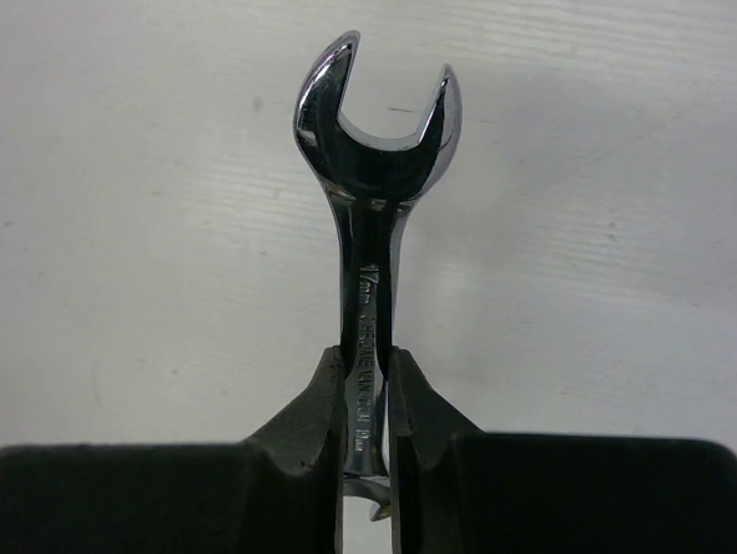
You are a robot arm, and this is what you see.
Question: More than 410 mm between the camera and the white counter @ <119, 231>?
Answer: no

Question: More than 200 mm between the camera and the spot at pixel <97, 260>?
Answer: yes

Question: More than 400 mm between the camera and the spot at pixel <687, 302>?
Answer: no

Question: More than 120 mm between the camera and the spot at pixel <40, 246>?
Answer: yes

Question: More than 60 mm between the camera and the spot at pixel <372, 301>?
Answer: yes

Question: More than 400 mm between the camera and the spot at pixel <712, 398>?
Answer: no

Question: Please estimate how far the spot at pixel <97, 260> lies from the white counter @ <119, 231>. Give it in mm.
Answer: Close to 25 mm.

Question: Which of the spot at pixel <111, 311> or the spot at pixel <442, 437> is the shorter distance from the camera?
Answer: That would be the spot at pixel <442, 437>.

